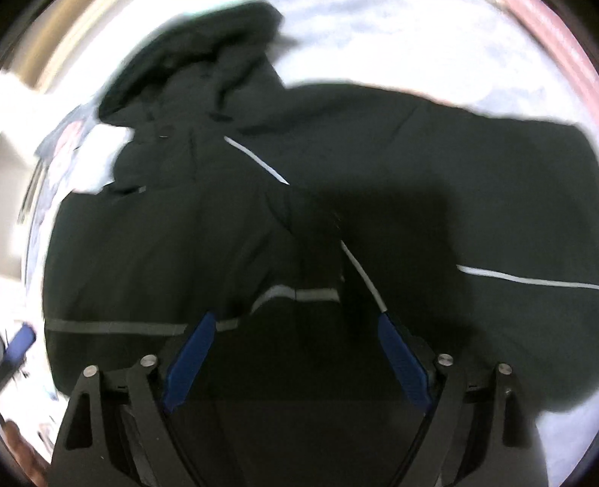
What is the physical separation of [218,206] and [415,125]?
6.89 inches

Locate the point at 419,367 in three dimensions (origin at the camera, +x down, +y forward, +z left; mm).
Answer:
(46, 70, -45)

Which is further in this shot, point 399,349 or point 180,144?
point 180,144

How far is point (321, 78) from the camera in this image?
0.682 ft

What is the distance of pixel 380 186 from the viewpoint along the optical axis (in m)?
0.153

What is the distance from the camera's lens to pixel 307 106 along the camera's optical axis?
18.0cm

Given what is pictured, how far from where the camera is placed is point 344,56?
0.210 m

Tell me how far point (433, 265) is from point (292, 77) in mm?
238

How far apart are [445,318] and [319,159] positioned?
0.468 feet

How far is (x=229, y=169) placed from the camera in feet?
0.637

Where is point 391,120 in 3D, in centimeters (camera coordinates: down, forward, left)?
(-9.8, 15.9, -7.3)

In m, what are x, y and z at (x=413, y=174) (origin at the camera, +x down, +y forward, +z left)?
(-0.049, 0.147, -0.081)

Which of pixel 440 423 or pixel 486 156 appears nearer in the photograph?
pixel 440 423

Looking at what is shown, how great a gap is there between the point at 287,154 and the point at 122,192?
210mm

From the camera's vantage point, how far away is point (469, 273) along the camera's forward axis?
0.395ft

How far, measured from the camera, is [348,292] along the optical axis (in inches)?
5.57

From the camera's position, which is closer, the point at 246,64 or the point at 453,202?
the point at 453,202

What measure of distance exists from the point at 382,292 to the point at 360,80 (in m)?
0.207

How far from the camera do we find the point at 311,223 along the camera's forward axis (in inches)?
6.29

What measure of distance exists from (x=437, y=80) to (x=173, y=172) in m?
0.298

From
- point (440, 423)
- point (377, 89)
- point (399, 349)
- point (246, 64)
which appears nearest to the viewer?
point (440, 423)

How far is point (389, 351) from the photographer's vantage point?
9.6 centimetres

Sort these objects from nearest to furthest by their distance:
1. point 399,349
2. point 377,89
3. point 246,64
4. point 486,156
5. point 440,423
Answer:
1. point 440,423
2. point 399,349
3. point 486,156
4. point 377,89
5. point 246,64
